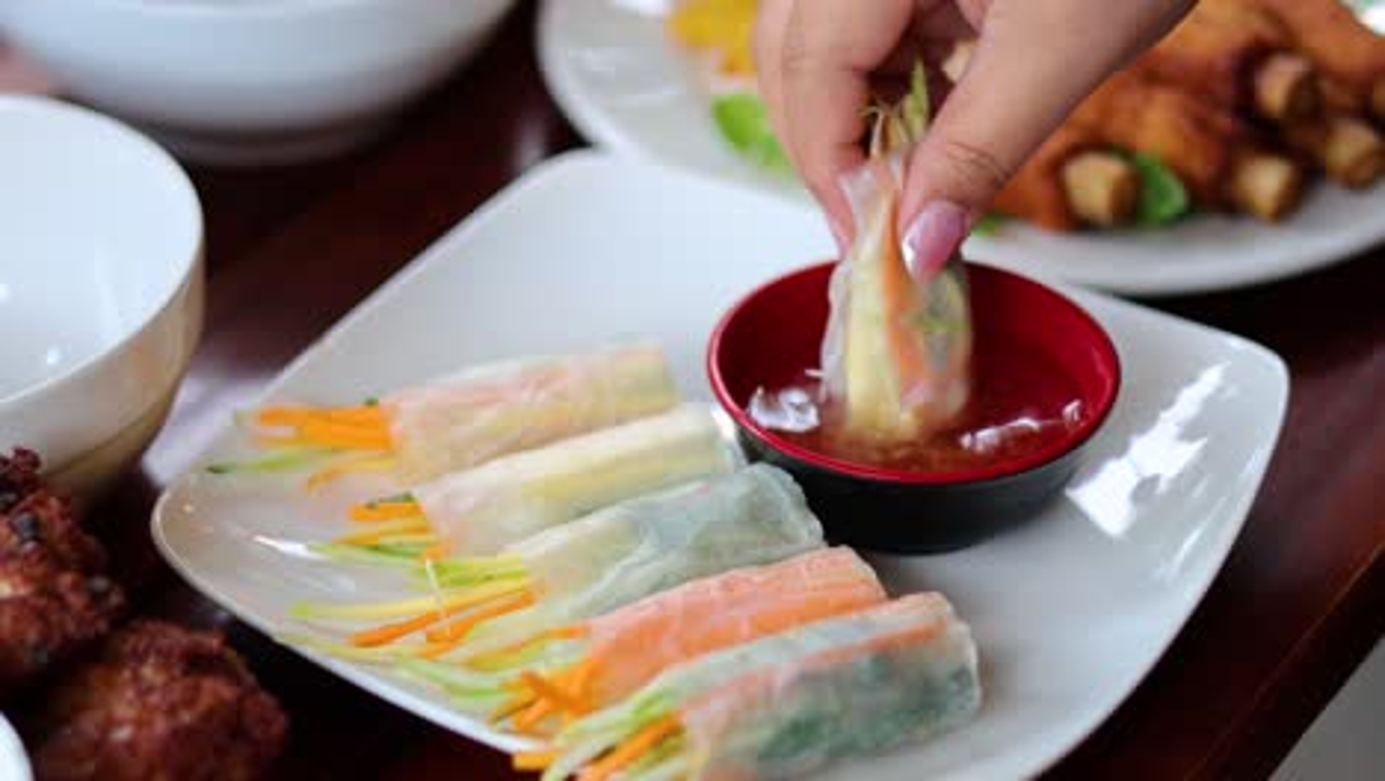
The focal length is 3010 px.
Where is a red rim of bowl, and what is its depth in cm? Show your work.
Position in the image: (918, 474)
Edge pixels: (714, 391), (1114, 403)
Apparent size = sqrt((1114 - 714)^2 + (403 - 391)^2) = 400 px
Physical size ≈ 8.9 cm
Depth = focal length * physical size / apparent size = 3010 * 8.9 / 400 = 67.0 cm
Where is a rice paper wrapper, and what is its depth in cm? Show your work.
Position in the image: (572, 480)
Edge pixels: (430, 522), (720, 436)
Apparent size = sqrt((720 - 430)^2 + (522 - 436)^2) = 302 px
Physical size ≈ 6.8 cm
Depth = focal length * physical size / apparent size = 3010 * 6.8 / 302 = 67.8 cm
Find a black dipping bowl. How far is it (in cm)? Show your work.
Position in the image: (915, 495)
Edge pixels: (717, 397), (1102, 421)
Apparent size = sqrt((1102 - 717)^2 + (421 - 397)^2) = 386 px
Physical size ≈ 8.9 cm
Depth = focal length * physical size / apparent size = 3010 * 8.9 / 386 = 69.4 cm
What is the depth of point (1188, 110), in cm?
79.7
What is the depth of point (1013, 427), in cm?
69.7
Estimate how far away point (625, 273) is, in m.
0.776
